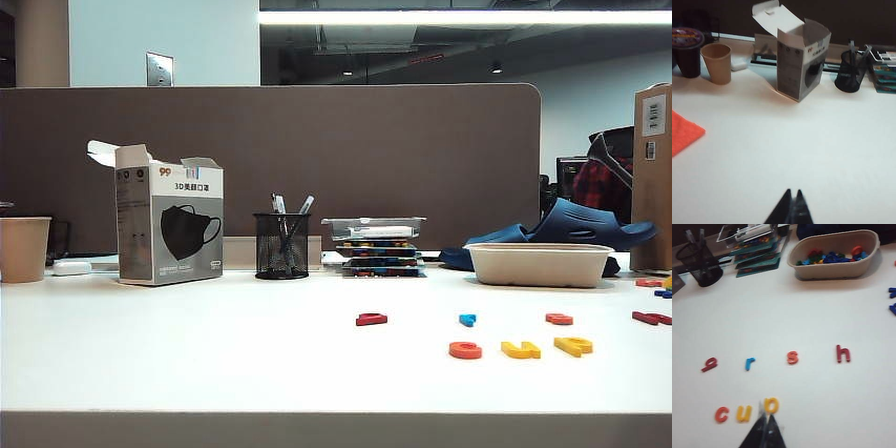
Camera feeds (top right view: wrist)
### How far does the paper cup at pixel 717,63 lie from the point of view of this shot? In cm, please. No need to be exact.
54 cm.

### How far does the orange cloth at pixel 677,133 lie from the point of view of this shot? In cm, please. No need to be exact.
46 cm.

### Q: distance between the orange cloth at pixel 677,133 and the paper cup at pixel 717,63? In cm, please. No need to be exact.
20 cm.

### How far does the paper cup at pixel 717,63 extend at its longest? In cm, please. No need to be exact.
11 cm.

